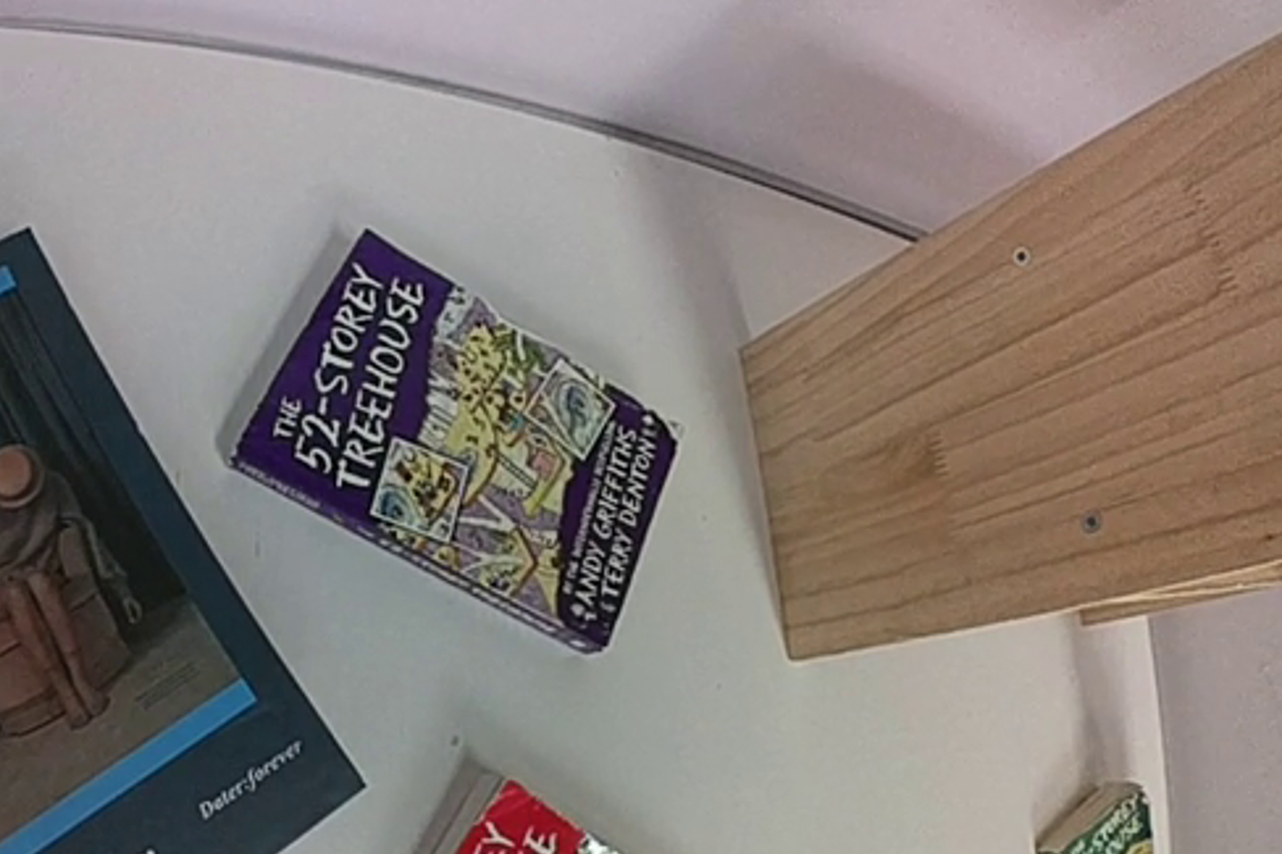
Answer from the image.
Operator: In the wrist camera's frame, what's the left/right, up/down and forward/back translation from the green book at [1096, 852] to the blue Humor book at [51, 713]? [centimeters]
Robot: left: 64.0 cm; up: 18.5 cm; back: 30.3 cm
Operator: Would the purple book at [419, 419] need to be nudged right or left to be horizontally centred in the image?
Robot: right
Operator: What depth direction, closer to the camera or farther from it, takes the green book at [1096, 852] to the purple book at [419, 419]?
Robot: closer
